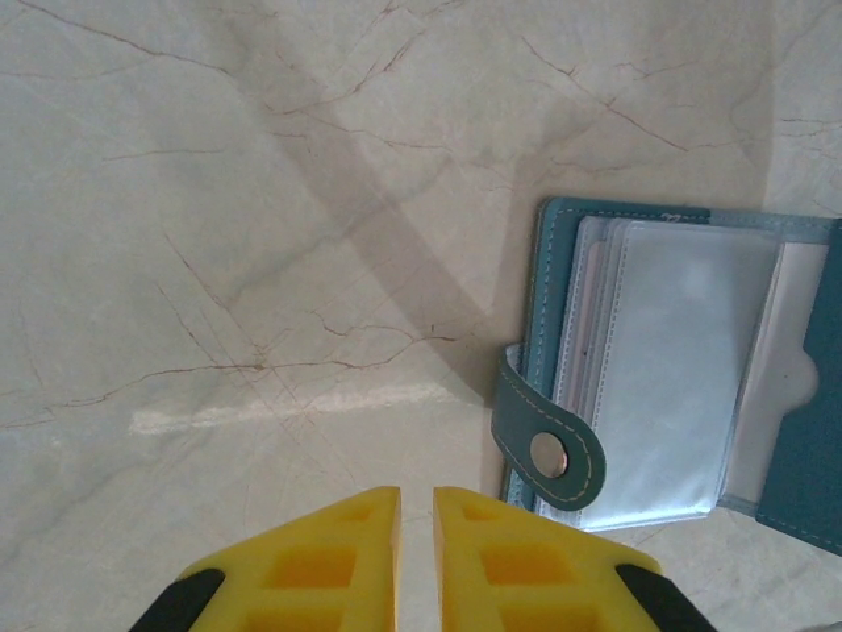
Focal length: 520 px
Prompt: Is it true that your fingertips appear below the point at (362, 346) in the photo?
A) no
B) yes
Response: B

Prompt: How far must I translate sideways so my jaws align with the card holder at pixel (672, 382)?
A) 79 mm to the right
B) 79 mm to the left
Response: A

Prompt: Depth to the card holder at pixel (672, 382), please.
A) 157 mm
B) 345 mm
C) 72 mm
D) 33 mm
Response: A

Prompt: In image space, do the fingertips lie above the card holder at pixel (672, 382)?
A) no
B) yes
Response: A

